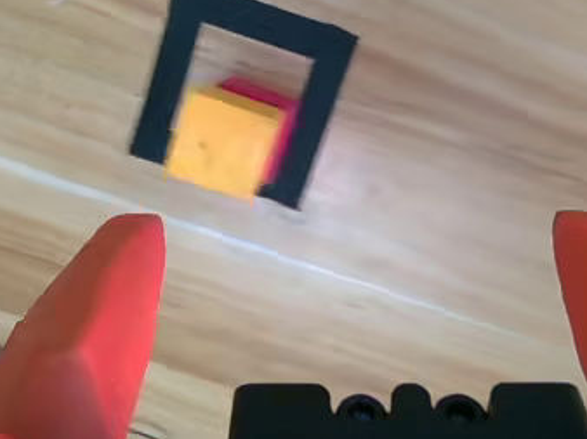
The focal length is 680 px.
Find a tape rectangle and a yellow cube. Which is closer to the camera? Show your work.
Tape rectangle: pixel (165, 72), depth ≈ 37.1 cm
Yellow cube: pixel (224, 139), depth ≈ 29.9 cm
Comparison: 29.9 < 37.1
Closer to the camera: yellow cube
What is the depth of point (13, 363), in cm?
9.6
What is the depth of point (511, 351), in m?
0.401
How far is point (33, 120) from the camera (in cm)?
38.0
